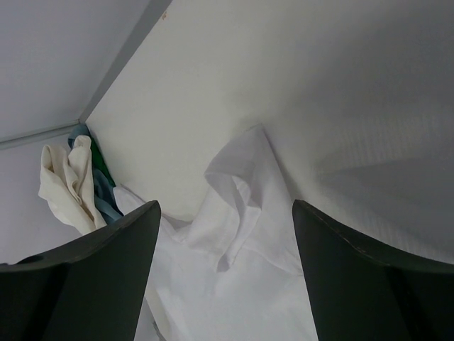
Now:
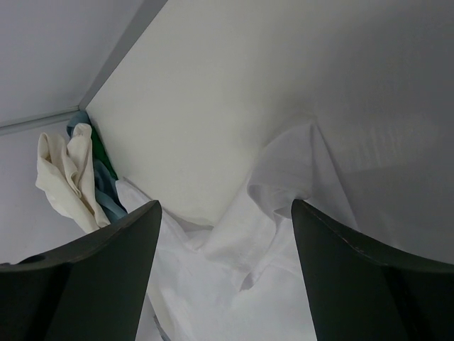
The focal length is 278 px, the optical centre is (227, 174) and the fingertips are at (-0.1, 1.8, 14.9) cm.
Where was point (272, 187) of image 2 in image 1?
[228, 181]
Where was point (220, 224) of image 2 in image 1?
[199, 216]
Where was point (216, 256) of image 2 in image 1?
[197, 244]
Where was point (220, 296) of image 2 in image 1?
[206, 286]
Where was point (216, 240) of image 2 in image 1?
[196, 230]
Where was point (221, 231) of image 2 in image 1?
[200, 222]
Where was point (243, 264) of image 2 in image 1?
[218, 248]
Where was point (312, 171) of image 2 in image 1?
[256, 166]
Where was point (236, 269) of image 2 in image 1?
[212, 253]
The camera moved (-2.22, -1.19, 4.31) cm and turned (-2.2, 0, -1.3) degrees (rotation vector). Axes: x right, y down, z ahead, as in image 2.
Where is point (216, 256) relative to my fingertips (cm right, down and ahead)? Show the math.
Same point in image 1: (197, 244)
Lens distortion: small
With the camera's turn undone = (197, 244) rotated by (2.2, 0, 1.3) degrees = (196, 232)
Parallax in y = 232 − 256 = -24 px
Pixels from centre = 232 − 174 = 58 px
Depth = (focal length × move down − pixels from centre × move ahead) ÷ parallax = (278 × (-1.19) − 58 × 4.31) ÷ (-24) = (-330.82 − 249.98) ÷ (-24) = -580.8 ÷ (-24) = 24.2 cm
Right of the camera = (x − centre x) × depth ÷ focal length = (216 − 227) × 24.2 ÷ 278 = -1.0 cm
Down from the camera = (y − centre y) × depth ÷ focal length = (256 − 174) × 24.2 ÷ 278 = 7.1 cm
From the fingertips = (right, down, depth) − fingertips = (-1.0, 7.1, 24.2) − (-0.1, 1.8, 14.9) = (-0.9, 5.3, 9.3) cm
If I closed now, would that point be between the fingertips? no
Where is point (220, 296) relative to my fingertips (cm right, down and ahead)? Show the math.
Same point in image 1: (206, 286)
Lens distortion: small
With the camera's turn undone = (206, 286) rotated by (2.2, 0, 1.3) degrees = (204, 273)
Parallax in y = 273 − 296 = -23 px
Pixels from centre = 273 − 174 = 99 px
Depth = (focal length × move down − pixels from centre × move ahead) ÷ parallax = (278 × (-1.19) − 99 × 4.31) ÷ (-23) = (-330.82 − 426.69) ÷ (-23) = -757.51 ÷ (-23) = 32.9 cm
Right of the camera = (x − centre x) × depth ÷ focal length = (220 − 227) × 32.9 ÷ 278 = -0.8 cm
Down from the camera = (y − centre y) × depth ÷ focal length = (296 − 174) × 32.9 ÷ 278 = 14.4 cm
From the fingertips = (right, down, depth) − fingertips = (-0.8, 14.4, 32.9) − (-0.1, 1.8, 14.9) = (-0.7, 12.6, 18.0) cm
If I closed now, would that point be between the fingertips? no
